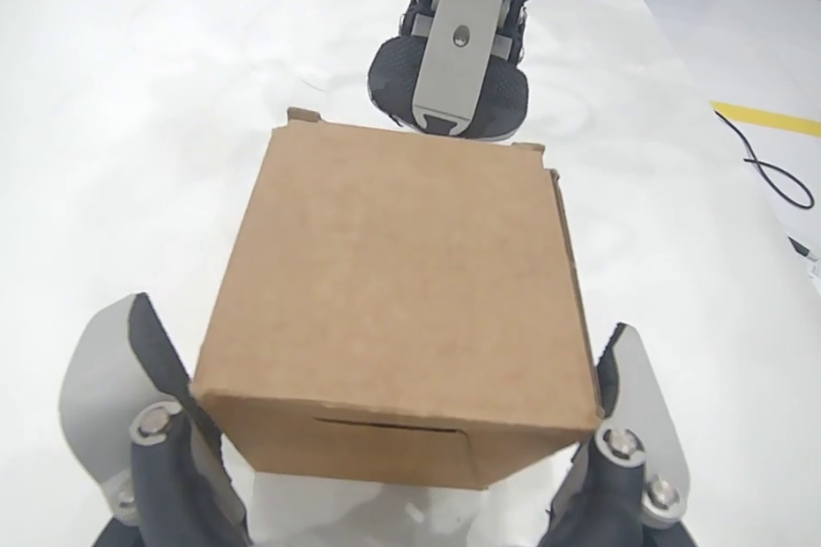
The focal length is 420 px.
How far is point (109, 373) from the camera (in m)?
0.080
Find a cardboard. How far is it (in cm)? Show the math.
Pixel: (397, 327)
Edge pixels: (223, 281), (586, 336)
Size in the image = √((586 - 223)² + (336 - 281)²) = 367 px
Actual size ≈ 7.9 cm
Depth = focal length × actual size / size in the image = 420 × 7.9 / 367 = 9.0 cm
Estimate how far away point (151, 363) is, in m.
0.086
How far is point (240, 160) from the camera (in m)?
0.222
